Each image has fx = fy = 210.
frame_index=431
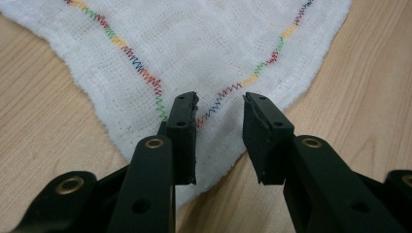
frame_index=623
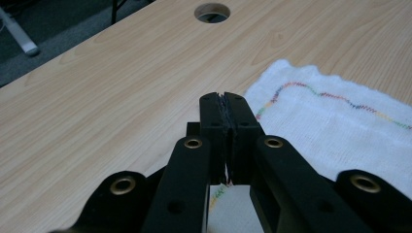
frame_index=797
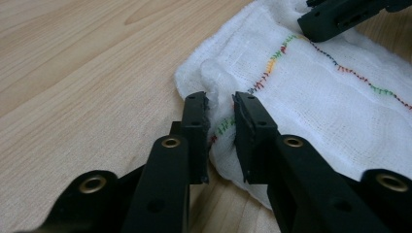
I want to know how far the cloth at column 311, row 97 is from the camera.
10.8cm.
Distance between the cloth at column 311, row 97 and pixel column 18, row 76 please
15.5cm.
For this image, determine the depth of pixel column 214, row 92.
10.2cm.
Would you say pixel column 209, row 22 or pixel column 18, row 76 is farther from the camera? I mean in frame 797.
Pixel column 209, row 22.
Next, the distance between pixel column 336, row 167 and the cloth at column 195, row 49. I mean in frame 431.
10.1cm.
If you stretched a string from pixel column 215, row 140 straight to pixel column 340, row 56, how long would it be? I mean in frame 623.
22.7cm.
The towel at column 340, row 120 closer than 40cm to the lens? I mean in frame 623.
Yes.
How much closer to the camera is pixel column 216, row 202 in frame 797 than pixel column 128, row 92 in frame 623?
12.1cm.
